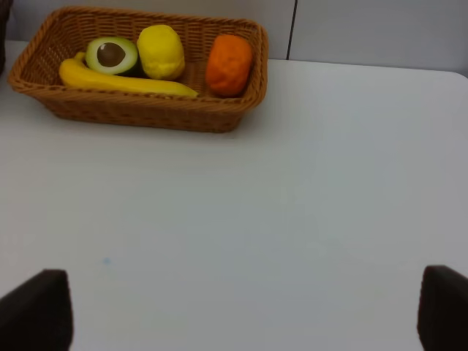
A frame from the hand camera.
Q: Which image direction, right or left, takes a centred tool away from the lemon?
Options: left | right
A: right
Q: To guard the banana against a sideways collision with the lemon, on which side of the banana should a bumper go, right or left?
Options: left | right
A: right
